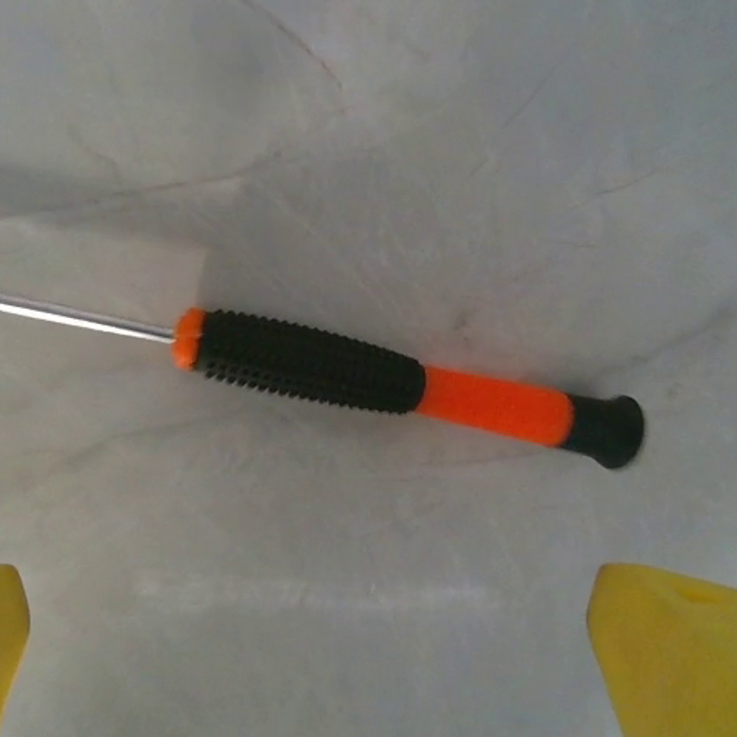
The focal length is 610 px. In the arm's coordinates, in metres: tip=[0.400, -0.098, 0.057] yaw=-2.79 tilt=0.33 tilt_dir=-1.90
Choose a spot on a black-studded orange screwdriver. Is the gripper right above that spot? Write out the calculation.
Black-studded orange screwdriver: at (275, 356)
Spot straight below the gripper: (271, 505)
Error right in the image ~ 0.000 m
Error up in the image ~ 0.034 m
Image right, in the arm's axes = (cos(yaw), sin(yaw)) = (cos(-2.79), sin(-2.79)) = (-0.939, -0.344)
Image up, in the arm's axes = (-sin(yaw), cos(yaw)) = (0.344, -0.939)
Move = error right * image right + error up * image up = 0.000 * (-0.939, -0.344) + 0.034 * (0.344, -0.939) = (0.012, -0.032) m
New position = tip + move = (0.400, -0.098) + (0.012, -0.032) = (0.412, -0.130) m
Distance to move = sqrt(0.012**2 + (-0.032)**2) = 0.034 m
Lined up (within 0.02 m)? 0.034 >= 0.02, so no
